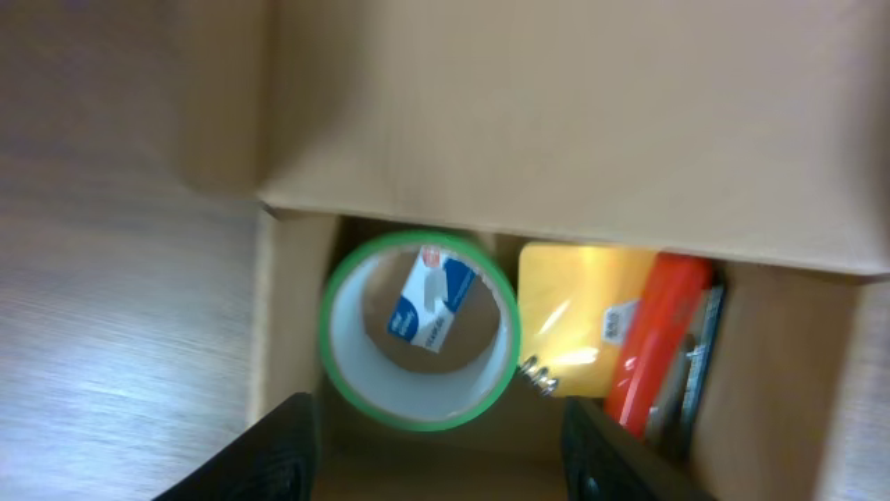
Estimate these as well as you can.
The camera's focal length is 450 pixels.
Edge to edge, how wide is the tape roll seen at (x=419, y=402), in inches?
3.4 inches

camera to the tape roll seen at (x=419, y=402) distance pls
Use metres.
0.212 metres

